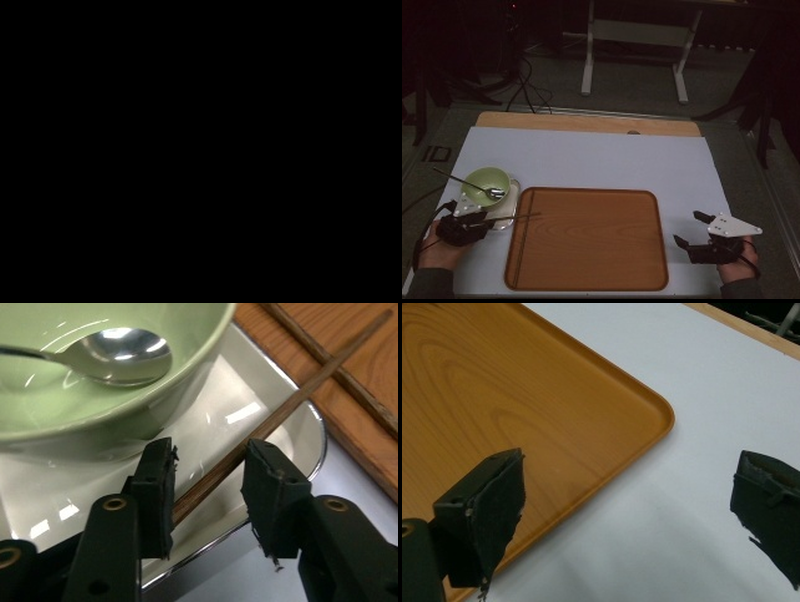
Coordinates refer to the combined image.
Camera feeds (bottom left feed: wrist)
1. How far away from the viewer does the dark wooden chopstick seen at [305, 388] sit? A rough figure will do. Answer in a sentence.
From the look of it, the dark wooden chopstick seen at [305, 388] is 13 cm from the camera.
2. Give the range difference of the shallow metal tray seen at [232, 396] relative to the metal spoon seen at [120, 355]. A rough figure will do. Answer in a sentence.
From the camera, the shallow metal tray seen at [232, 396] is more distant than the metal spoon seen at [120, 355] by 2 cm.
3. At what distance from the camera does the surface at [122, 430] appear? A rough figure will do. Answer in a sentence.
The distance between the lens and the surface at [122, 430] is 7 cm.
4. For the wooden tray seen at [393, 359] and the surface at [167, 409], how much farther from the camera is the first? A rough figure will do. Answer in a sentence.
Relative to the surface at [167, 409], the wooden tray seen at [393, 359] is further back by 7 cm.
